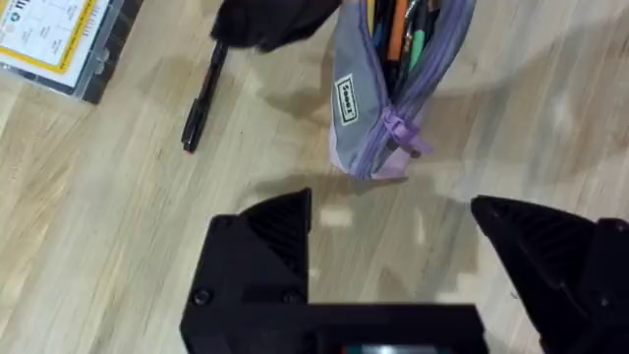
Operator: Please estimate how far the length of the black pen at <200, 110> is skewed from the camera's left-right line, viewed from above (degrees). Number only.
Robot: 73
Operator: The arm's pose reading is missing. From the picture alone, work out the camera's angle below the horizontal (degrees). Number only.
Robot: 83
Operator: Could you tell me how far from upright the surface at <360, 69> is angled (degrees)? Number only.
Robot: 34
